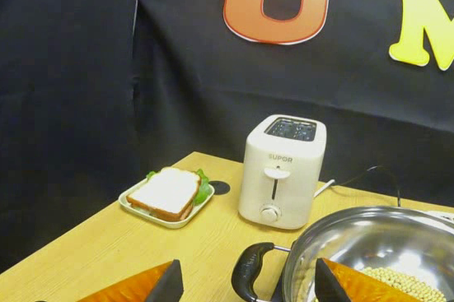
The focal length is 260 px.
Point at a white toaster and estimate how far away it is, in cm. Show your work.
Pixel: (286, 139)
Endpoints: (243, 165), (318, 177)
Size in the image = sqrt((318 - 243)^2 + (177 - 165)^2) = 76 px
Real size: about 11.4 cm
Depth = focal length * real size / size in the image = 260 * 11.4 / 76 = 39.0 cm
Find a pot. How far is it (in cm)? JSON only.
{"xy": [395, 238], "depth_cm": 28.1}
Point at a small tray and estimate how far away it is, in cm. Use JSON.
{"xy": [132, 209], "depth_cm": 39.0}
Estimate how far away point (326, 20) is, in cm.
58.1
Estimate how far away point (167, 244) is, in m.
0.340
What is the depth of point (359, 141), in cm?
64.5
